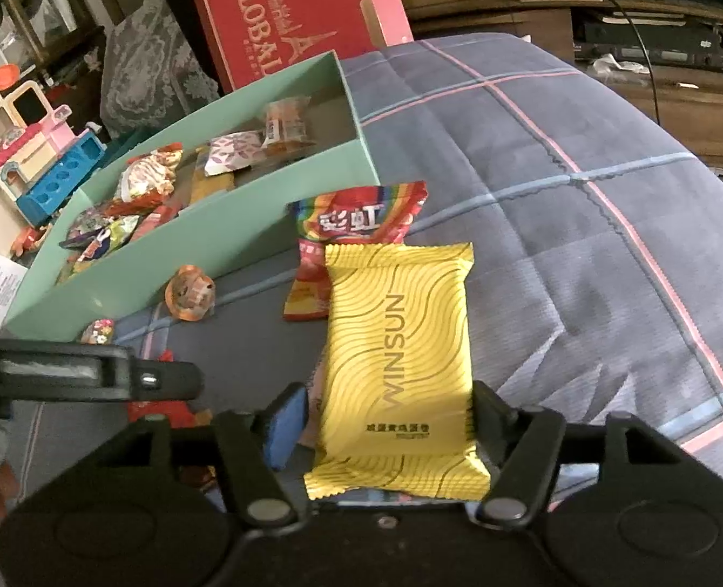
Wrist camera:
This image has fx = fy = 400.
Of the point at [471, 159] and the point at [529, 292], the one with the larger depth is the point at [471, 159].
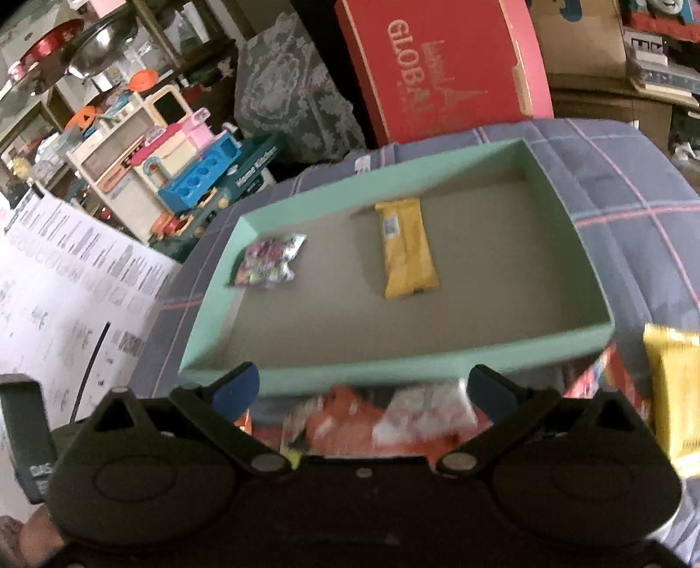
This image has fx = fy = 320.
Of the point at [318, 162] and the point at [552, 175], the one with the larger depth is the point at [318, 162].
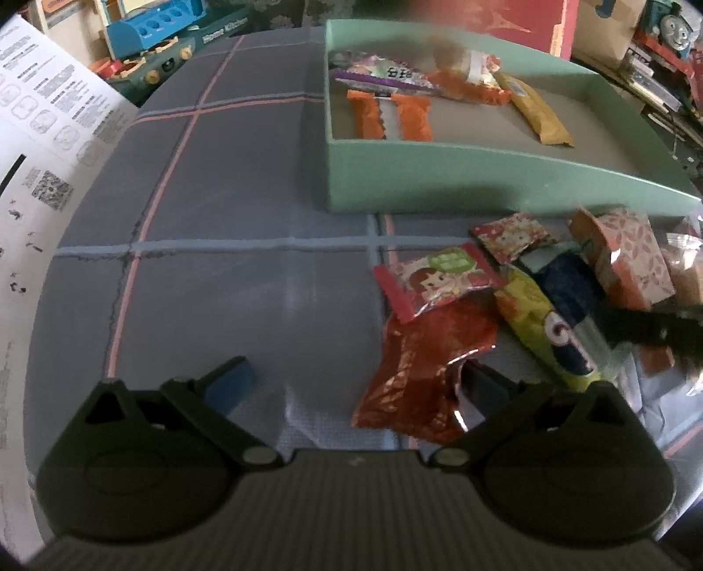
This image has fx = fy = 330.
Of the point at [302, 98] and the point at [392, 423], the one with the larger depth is the point at [302, 98].
